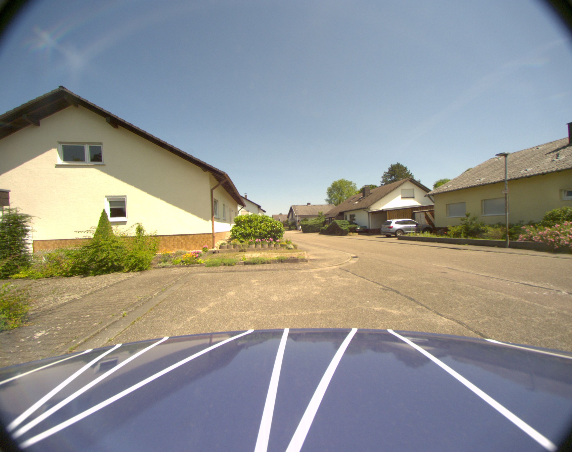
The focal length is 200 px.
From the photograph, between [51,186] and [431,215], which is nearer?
[51,186]

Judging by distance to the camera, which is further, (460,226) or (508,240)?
(460,226)

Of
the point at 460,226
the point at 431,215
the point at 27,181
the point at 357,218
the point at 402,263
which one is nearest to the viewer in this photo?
the point at 402,263

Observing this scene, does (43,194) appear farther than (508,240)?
No

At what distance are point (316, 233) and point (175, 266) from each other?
28.7m

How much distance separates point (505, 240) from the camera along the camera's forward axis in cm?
1112

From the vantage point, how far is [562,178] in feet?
36.3

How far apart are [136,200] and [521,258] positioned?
59.3 feet

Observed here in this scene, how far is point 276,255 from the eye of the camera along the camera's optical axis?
1070cm

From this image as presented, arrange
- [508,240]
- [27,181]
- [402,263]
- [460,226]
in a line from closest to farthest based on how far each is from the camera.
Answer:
[402,263]
[27,181]
[508,240]
[460,226]

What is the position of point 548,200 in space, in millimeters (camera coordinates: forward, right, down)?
(11653, 15149, -1605)

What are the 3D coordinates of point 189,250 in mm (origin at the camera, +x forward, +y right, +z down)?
(10536, -5113, 1187)

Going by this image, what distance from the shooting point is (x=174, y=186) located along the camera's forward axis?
1040 cm

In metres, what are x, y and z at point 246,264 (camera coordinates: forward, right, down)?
(7.92, -1.60, 1.45)

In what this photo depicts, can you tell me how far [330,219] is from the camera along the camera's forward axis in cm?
3578

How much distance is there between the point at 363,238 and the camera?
21440 mm

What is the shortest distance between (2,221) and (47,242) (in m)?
4.02

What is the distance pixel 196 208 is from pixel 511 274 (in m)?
12.8

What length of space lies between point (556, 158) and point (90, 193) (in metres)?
27.4

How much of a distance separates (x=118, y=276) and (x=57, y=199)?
21.4 feet

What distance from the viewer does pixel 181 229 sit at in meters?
10.4

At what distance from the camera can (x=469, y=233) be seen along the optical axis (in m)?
13.4

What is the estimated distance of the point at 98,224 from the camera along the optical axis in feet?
32.6
